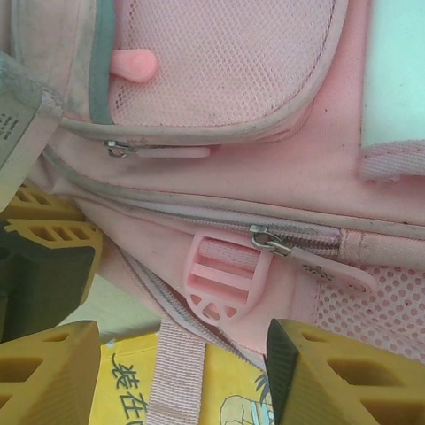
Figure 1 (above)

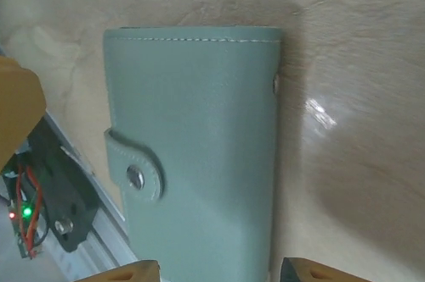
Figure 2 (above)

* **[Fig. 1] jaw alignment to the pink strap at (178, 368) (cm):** left: 0.4 / down: 7.5
